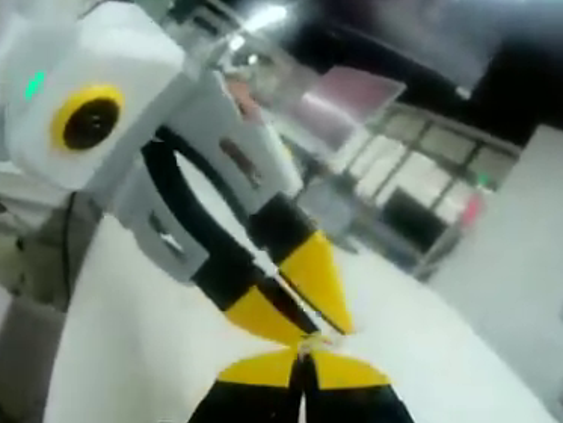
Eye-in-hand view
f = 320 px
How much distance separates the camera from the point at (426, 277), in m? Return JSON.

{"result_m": 2.72}

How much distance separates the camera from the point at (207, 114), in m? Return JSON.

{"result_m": 0.14}

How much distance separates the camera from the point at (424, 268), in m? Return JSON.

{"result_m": 2.74}

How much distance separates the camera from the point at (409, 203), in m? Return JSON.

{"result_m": 4.00}

